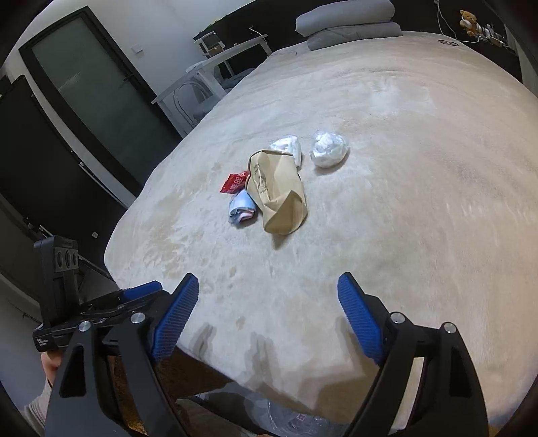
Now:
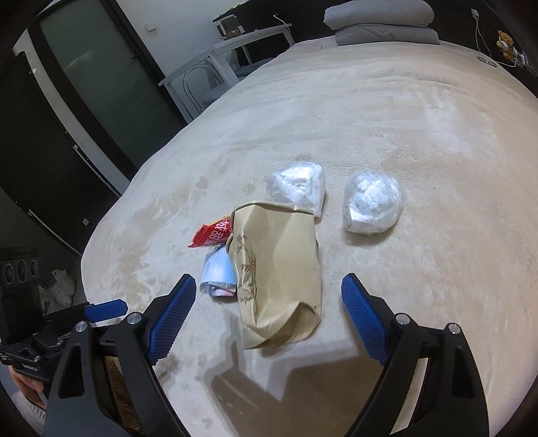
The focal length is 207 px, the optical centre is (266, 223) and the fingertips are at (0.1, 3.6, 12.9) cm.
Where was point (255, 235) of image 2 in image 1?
[263, 165]
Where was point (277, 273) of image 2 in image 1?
[277, 184]
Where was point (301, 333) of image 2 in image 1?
[298, 221]
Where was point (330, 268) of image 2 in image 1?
[308, 188]
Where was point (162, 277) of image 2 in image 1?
[194, 231]
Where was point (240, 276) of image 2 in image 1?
[259, 182]
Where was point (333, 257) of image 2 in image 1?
[310, 183]
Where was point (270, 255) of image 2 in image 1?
[272, 176]
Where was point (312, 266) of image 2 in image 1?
[296, 180]
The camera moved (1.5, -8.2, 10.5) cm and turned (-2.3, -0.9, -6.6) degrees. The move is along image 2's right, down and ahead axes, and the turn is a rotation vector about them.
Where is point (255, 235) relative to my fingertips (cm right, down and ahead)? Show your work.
Match in image 1: (263, 165)
Lens distortion: small
Without the rotation = (263, 165) rotated by (2.3, 0.9, 6.6) degrees = (273, 156)
Disparity in y = 156 - 235 = -79 px
Pixels from centre = 156 - 223 = -67 px
Depth = (focal length * move down - pixels from centre * move ahead) / disparity = (207 * (-8.2) - (-67) * 10.5) / (-79) = (-1697.4 - (-703.5)) / (-79) = -993.9 / (-79) = 12.6 cm
Right of the camera = (x - centre x) * depth / focal length = (255 - 266) * 12.6 / 207 = -0.7 cm
Down from the camera = (y - centre y) * depth / focal length = (235 - 223) * 12.6 / 207 = 0.7 cm
From the fingertips = (right, down, depth) - fingertips = (-0.7, 0.7, 12.6) - (0.1, 3.6, 12.9) = (-0.8, -2.9, -0.3) cm
If I closed now, would that point be between the fingertips? no
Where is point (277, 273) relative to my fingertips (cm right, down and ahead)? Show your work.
Match in image 1: (277, 184)
Lens distortion: small
Without the rotation = (277, 184) rotated by (2.3, 0.9, 6.6) degrees = (285, 177)
Disparity in y = 177 - 273 = -96 px
Pixels from centre = 177 - 223 = -46 px
Depth = (focal length * move down - pixels from centre * move ahead) / disparity = (207 * (-8.2) - (-46) * 10.5) / (-96) = (-1697.4 - (-483)) / (-96) = -1214.4 / (-96) = 12.7 cm
Right of the camera = (x - centre x) * depth / focal length = (277 - 266) * 12.7 / 207 = 0.7 cm
Down from the camera = (y - centre y) * depth / focal length = (273 - 223) * 12.7 / 207 = 3.1 cm
From the fingertips = (right, down, depth) - fingertips = (0.7, 3.1, 12.7) - (0.1, 3.6, 12.9) = (0.6, -0.5, -0.2) cm
If I closed now, would that point be between the fingertips? yes
